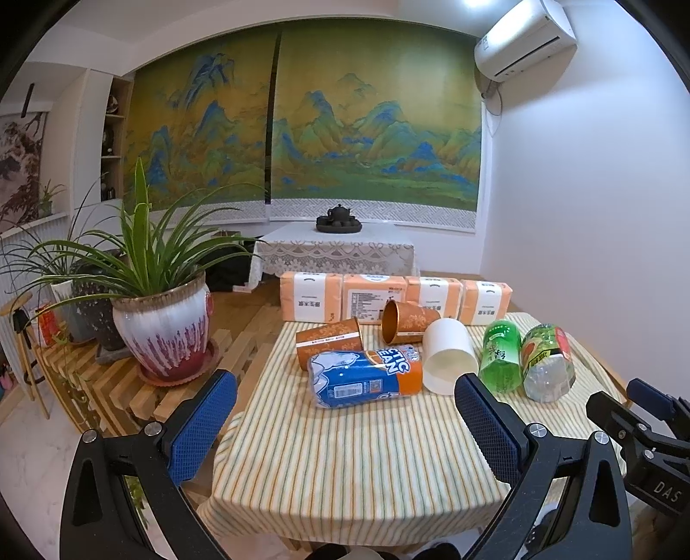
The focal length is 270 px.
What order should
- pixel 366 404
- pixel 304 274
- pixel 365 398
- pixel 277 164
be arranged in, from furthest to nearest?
pixel 277 164 > pixel 304 274 > pixel 366 404 > pixel 365 398

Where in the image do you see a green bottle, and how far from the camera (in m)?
(500, 355), 0.306 m

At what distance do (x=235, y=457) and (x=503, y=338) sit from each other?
381 mm

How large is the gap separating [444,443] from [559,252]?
1.233 m

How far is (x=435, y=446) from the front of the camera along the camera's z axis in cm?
24.2

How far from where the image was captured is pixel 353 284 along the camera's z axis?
1.524ft

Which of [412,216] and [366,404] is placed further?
[412,216]

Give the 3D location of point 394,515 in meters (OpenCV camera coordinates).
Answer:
(0.042, 0.194, 0.168)

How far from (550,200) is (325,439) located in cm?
146.2

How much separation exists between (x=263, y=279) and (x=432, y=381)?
106.4 centimetres

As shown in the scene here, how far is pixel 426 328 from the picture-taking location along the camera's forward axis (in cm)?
41.5

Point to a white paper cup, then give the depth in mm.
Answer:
(448,355), 298 mm

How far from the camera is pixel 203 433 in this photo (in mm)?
75

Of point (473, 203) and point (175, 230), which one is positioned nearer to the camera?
point (175, 230)

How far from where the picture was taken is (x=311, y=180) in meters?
1.697

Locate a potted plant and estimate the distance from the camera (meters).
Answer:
[166,327], 0.274 meters

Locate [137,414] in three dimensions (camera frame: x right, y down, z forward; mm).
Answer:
(-295, 172, 257)

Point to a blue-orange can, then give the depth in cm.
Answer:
(367, 377), 27.7 cm

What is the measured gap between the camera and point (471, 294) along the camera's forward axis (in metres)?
0.470

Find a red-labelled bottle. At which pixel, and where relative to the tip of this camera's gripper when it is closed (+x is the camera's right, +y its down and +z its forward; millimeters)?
(548, 362), offset (264, 55, 134)

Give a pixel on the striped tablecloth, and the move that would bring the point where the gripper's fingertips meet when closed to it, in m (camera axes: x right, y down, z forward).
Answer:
[345,465], offset (-0.001, 0.135, 0.092)

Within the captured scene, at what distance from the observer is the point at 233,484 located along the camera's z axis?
0.604 feet

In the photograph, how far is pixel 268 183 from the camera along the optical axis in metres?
1.699
